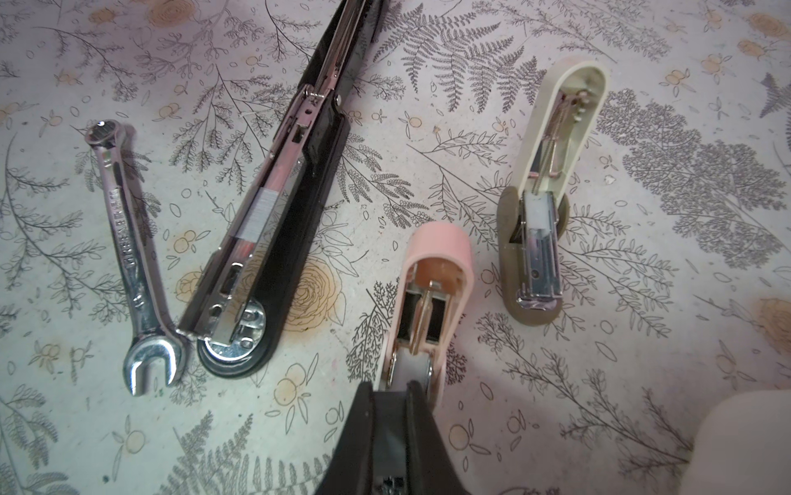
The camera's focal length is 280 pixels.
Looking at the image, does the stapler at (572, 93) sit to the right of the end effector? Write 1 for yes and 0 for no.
1
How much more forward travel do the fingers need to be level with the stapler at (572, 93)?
approx. 6.6 centimeters
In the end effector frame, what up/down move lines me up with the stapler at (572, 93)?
up by 8.6 centimeters
